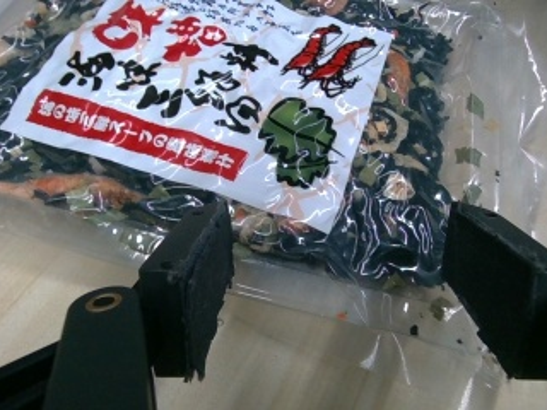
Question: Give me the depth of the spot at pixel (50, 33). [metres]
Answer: It's 0.158 m away.

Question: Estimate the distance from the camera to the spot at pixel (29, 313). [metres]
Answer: 0.120 m from the camera.

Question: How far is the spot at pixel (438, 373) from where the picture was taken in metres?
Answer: Its depth is about 0.110 m.

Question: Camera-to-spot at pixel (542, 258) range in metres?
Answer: Looks like 0.066 m.

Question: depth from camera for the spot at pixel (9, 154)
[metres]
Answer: 0.134 m, roughly.

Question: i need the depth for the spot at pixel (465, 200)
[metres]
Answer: The camera is 0.132 m from the spot at pixel (465, 200).

